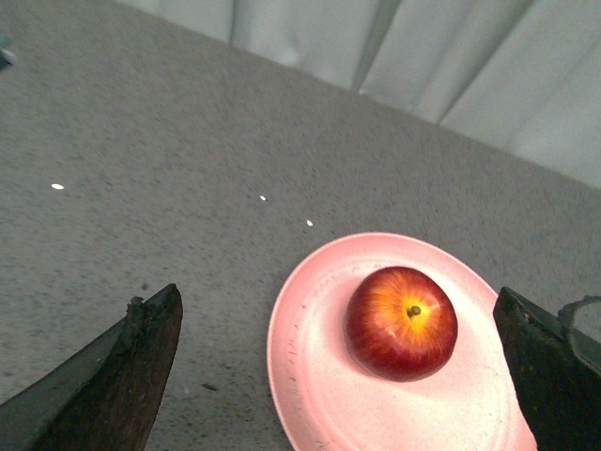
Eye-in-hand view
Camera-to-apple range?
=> 24.6cm
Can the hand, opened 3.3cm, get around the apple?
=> no
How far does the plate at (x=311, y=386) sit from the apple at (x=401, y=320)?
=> 8.4cm
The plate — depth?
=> 27.2cm
